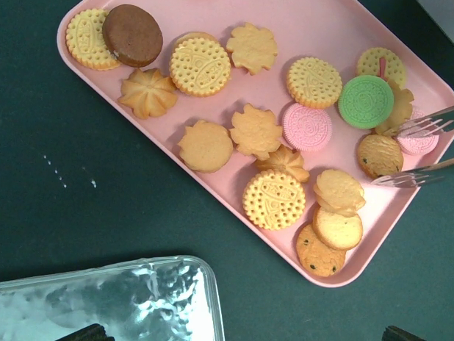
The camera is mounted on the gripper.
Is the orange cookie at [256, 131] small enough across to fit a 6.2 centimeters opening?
Yes
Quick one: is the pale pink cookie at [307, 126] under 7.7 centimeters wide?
Yes
